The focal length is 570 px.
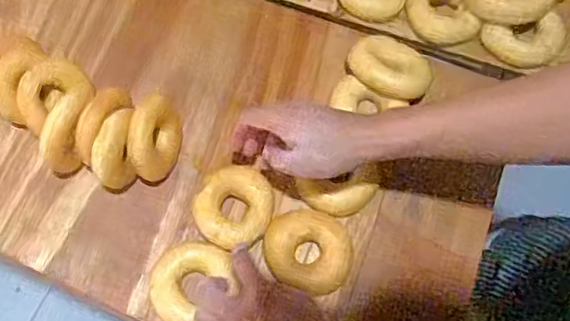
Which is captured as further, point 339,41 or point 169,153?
point 339,41

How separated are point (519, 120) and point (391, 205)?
0.23 metres

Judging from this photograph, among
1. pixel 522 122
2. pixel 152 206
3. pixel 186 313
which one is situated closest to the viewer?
pixel 522 122

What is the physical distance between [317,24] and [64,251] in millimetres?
416

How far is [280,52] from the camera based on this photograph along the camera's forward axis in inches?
28.82

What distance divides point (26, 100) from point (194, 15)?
0.24 m

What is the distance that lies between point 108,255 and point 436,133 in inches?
14.23

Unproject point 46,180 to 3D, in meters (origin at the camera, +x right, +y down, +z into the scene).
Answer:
(-0.280, 0.025, 0.641)

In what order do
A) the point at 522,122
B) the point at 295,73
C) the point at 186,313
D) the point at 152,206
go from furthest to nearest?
the point at 295,73, the point at 152,206, the point at 186,313, the point at 522,122

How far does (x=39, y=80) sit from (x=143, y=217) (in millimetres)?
195

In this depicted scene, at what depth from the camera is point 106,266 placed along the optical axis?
2.014 feet

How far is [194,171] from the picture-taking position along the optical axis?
66.0 centimetres

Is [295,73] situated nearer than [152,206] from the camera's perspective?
No

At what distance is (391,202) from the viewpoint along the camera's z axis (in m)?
0.69

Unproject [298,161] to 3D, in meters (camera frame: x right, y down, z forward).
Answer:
(0.009, 0.000, 0.539)

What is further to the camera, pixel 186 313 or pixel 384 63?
pixel 384 63

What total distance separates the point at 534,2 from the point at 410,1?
0.435 ft

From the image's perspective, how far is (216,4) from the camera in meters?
0.73

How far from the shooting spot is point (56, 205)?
2.071 feet

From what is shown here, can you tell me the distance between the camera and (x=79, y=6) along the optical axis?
2.389ft

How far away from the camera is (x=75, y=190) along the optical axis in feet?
2.09

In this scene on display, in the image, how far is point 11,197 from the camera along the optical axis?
0.63m

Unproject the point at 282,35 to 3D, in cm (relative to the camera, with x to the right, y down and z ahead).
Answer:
(-0.6, -16.1, 73.8)
